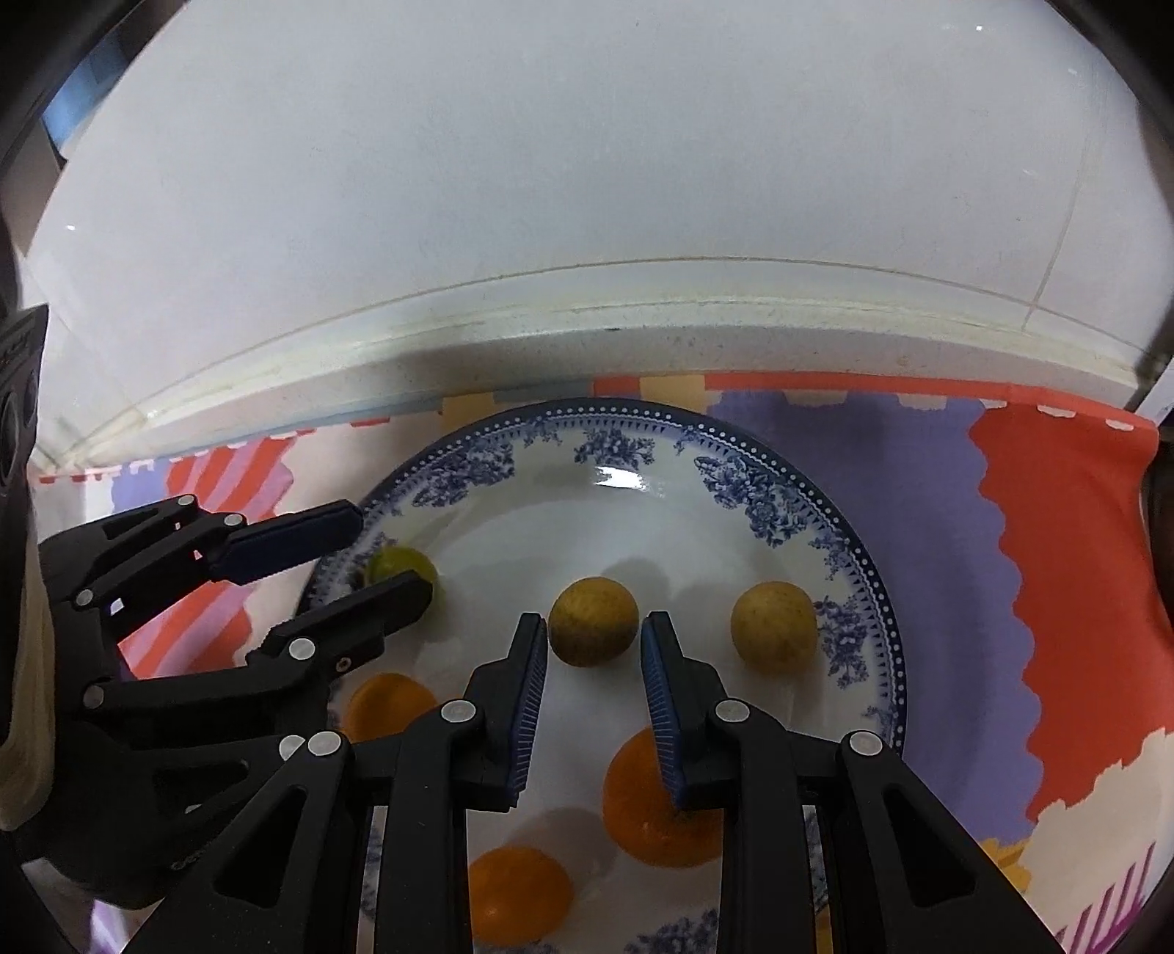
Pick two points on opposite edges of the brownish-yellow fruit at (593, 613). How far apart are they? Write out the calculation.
Real span: about 2.5 cm
Edges: (593, 577), (593, 665)
Span in the image = 665 - 577 = 88 px
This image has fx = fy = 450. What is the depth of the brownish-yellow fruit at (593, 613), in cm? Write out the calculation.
Distance = focal length * real span / span in the image = 450 * 2.5 / 88 = 12.8 cm
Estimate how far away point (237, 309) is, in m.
0.160
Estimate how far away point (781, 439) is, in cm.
15.9
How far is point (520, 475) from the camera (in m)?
0.174
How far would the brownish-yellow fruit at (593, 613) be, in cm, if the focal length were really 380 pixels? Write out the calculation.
Distance = focal length * real span / span in the image = 380 * 2.5 / 88 = 10.8 cm
